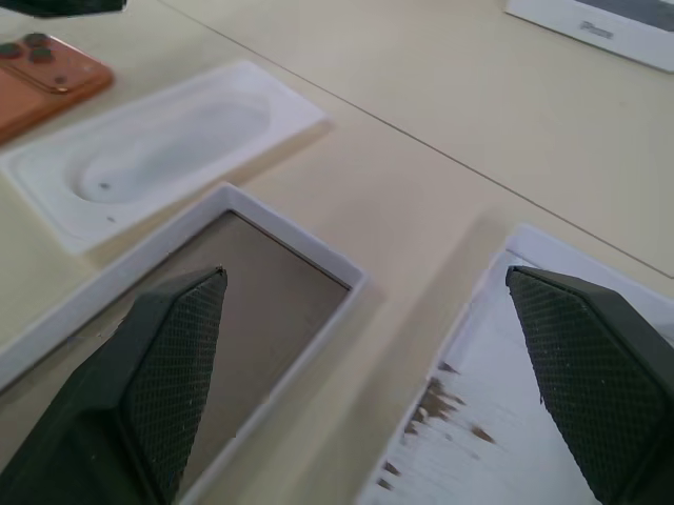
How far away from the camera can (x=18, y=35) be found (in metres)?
0.29

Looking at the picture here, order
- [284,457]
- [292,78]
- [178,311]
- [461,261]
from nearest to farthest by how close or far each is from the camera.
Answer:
[178,311] → [284,457] → [461,261] → [292,78]

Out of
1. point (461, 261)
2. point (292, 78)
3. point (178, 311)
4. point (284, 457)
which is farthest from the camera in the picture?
point (292, 78)

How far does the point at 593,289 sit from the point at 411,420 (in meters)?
0.11

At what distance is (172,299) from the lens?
0.243ft

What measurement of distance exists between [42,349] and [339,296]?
129 millimetres

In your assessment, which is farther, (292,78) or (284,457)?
(292,78)

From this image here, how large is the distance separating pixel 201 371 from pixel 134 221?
158mm

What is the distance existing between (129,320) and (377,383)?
0.424 ft

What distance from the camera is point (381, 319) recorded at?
19.5cm

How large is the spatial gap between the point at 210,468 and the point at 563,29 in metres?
0.43

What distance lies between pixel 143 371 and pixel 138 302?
17mm

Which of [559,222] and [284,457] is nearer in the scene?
[284,457]

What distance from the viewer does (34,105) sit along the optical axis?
25.3cm

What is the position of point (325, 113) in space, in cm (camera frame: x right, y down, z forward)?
(-0.4, -9.7, 28.8)

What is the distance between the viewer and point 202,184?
0.774 ft

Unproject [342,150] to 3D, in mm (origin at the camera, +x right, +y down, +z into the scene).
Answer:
(7, -65, 265)

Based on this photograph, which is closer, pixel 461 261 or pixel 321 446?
pixel 321 446

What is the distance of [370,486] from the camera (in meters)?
0.15

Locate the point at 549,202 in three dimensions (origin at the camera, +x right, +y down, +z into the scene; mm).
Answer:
(132, -30, 251)

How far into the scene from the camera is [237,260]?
0.685 feet

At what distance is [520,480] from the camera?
0.524ft

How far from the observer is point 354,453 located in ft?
0.53
